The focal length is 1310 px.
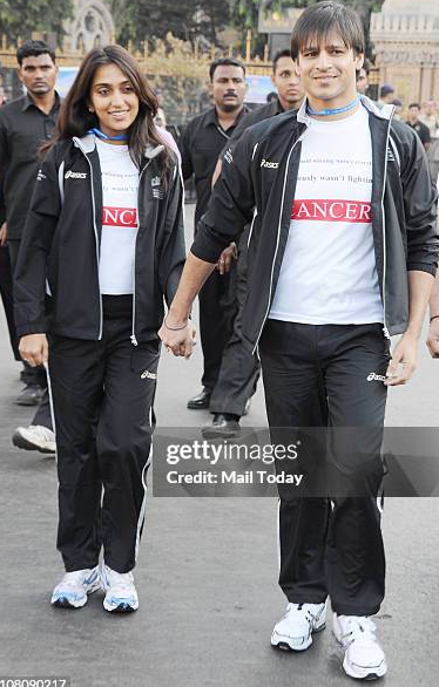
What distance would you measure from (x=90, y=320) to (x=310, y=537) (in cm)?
108

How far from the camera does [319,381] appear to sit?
4.26m

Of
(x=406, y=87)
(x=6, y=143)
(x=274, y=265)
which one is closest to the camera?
(x=274, y=265)

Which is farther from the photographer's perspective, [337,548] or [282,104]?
[282,104]

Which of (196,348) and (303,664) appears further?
(196,348)

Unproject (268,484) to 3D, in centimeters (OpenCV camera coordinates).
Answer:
(25, 71, 663)

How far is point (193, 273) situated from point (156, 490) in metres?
2.16

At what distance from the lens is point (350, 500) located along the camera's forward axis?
164 inches

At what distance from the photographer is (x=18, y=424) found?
7.59 metres

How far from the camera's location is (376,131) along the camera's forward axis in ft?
13.5

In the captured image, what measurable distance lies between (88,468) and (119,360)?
0.41 meters

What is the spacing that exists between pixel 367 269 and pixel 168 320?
29.0 inches

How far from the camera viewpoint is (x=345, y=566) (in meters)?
4.25

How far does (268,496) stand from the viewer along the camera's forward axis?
6356 mm

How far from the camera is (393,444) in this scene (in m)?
7.33

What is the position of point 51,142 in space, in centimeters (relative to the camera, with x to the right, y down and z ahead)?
(-62, -74, 482)

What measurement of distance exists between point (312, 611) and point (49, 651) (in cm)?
89

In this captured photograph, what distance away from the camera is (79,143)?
4.66m

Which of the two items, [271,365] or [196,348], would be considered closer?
[271,365]

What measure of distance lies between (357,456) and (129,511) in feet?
3.28

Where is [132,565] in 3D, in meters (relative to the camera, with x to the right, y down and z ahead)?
(-0.32, 0.81, 4.77)

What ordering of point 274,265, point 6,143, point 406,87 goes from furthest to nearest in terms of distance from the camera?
1. point 406,87
2. point 6,143
3. point 274,265

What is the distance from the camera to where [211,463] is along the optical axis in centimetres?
682
